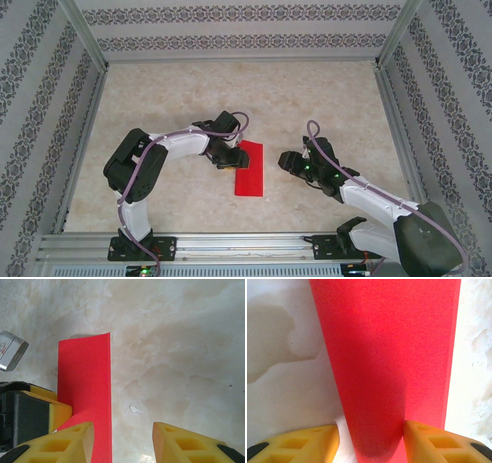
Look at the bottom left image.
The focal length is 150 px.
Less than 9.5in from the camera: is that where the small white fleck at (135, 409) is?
Yes.

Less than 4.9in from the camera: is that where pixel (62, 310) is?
No.

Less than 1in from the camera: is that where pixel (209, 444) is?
No.

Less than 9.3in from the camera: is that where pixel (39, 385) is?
No.

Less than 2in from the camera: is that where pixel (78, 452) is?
No.

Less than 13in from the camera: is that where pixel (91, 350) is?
Yes.

